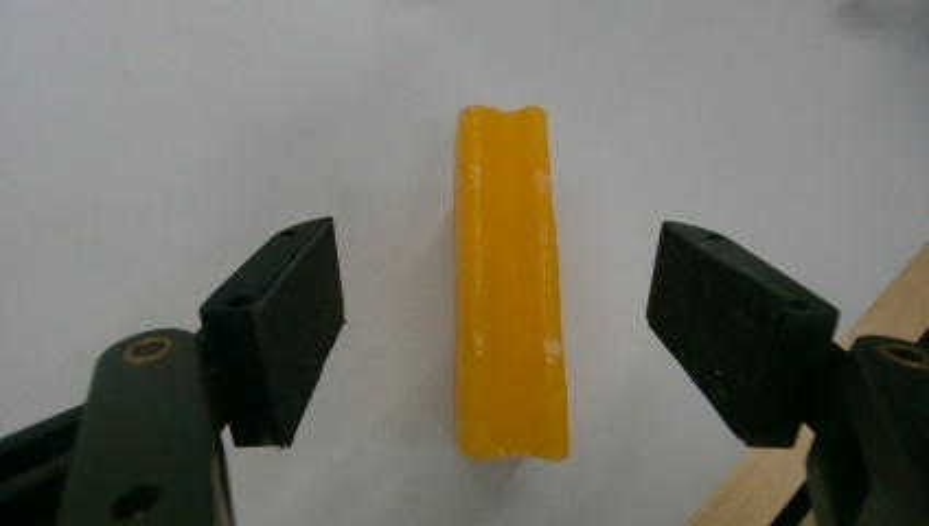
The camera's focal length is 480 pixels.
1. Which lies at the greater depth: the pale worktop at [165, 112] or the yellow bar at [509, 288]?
The pale worktop
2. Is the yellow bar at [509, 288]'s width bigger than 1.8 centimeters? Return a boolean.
True
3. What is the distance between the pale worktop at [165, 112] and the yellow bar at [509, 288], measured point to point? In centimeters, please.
19.3 centimeters
